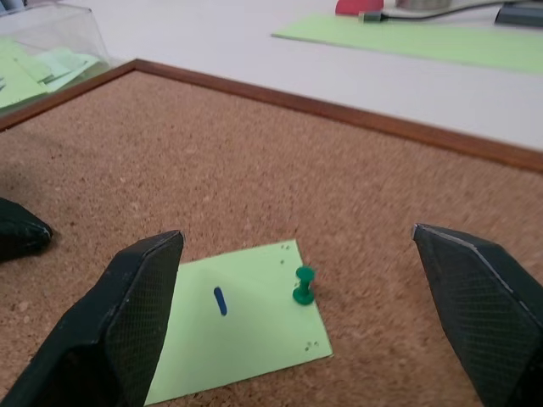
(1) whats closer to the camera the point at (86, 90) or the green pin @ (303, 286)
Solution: the green pin @ (303, 286)
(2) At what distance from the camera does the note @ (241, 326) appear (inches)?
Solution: approx. 4.5 in
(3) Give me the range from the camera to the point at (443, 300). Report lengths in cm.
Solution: approx. 8.4 cm
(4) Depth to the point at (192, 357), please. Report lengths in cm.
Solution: approx. 10.9 cm
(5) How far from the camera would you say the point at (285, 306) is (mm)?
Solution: approx. 120 mm
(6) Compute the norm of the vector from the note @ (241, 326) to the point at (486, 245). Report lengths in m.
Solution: approx. 0.079 m
